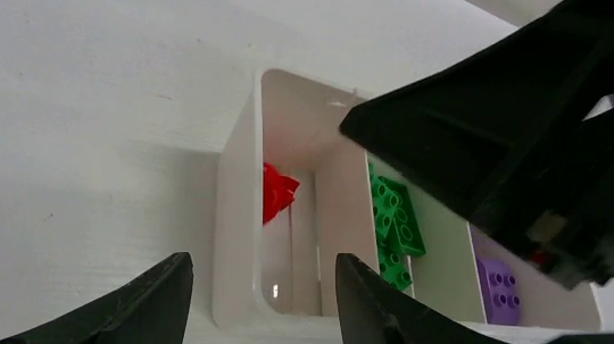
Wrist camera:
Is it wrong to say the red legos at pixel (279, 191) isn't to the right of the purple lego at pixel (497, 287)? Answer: no
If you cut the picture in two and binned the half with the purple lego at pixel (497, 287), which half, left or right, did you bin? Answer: right
